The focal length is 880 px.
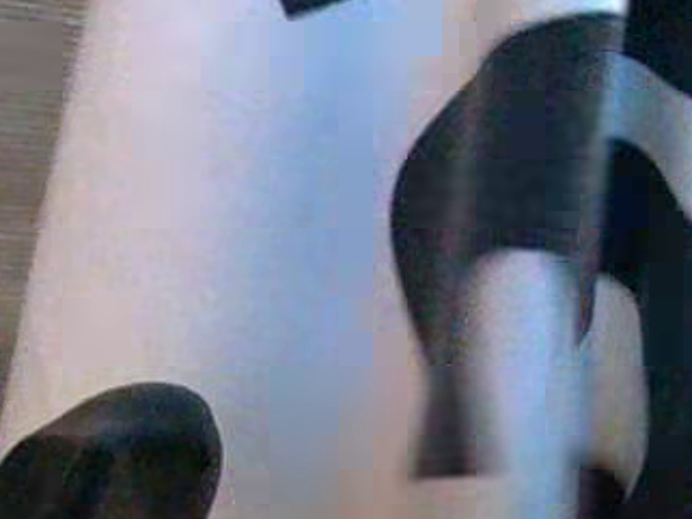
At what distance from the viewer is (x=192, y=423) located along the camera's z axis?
9.3cm

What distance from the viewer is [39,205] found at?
0.533 feet

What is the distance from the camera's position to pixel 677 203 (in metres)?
0.11

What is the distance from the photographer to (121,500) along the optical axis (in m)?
0.08

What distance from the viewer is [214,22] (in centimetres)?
14.3

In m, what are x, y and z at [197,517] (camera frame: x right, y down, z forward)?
(-0.017, 0.029, 0.098)

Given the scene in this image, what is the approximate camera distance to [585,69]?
0.10 m

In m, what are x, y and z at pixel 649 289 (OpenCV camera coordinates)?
(0.039, 0.004, 0.109)

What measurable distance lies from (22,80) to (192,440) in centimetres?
9.0

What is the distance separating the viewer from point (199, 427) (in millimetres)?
94

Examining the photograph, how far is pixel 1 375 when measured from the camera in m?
0.18
